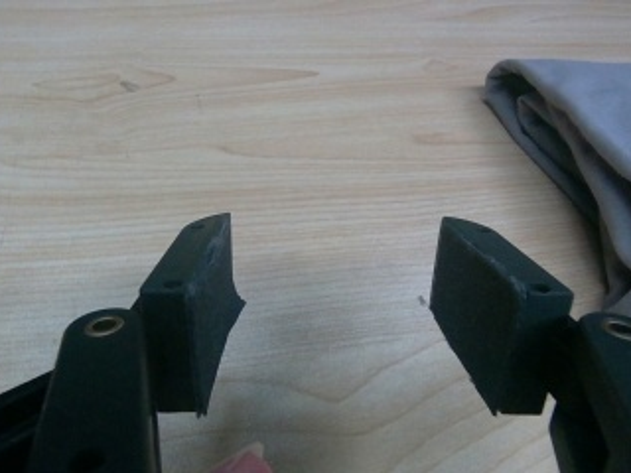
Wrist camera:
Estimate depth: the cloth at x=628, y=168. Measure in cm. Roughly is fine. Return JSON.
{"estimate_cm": 16}
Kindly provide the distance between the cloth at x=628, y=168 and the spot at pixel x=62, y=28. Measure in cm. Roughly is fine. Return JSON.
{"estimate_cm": 27}
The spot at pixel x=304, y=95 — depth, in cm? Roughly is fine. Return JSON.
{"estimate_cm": 21}
